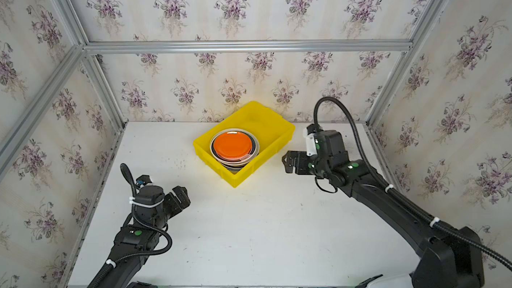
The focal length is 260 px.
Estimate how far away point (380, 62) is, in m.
1.068
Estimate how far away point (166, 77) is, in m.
1.139
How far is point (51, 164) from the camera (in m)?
0.820
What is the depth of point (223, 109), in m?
1.239
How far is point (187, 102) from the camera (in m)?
1.211
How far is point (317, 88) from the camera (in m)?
1.178
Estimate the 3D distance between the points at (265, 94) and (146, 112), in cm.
56.0
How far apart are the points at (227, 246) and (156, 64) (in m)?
0.769
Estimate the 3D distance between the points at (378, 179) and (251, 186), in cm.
52.8
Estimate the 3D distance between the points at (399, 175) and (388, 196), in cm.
69.0
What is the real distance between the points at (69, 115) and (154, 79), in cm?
36.6
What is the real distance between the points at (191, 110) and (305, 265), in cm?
80.6
